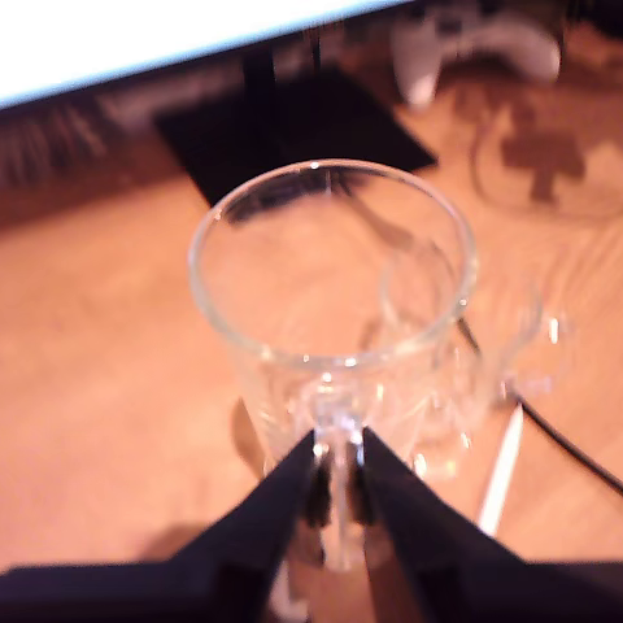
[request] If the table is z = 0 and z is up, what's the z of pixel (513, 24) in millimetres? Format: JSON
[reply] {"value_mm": 45}
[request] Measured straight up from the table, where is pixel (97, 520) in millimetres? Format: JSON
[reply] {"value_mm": 0}
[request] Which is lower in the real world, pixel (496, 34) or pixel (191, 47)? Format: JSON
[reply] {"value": "pixel (496, 34)"}
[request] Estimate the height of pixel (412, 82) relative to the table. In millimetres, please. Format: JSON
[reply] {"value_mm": 25}
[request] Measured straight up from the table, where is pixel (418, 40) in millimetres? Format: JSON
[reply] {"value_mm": 44}
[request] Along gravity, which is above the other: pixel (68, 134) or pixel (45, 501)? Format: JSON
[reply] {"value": "pixel (68, 134)"}
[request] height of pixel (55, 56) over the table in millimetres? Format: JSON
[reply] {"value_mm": 135}
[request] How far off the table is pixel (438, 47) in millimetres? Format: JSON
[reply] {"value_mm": 41}
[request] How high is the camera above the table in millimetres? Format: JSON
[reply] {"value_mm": 289}
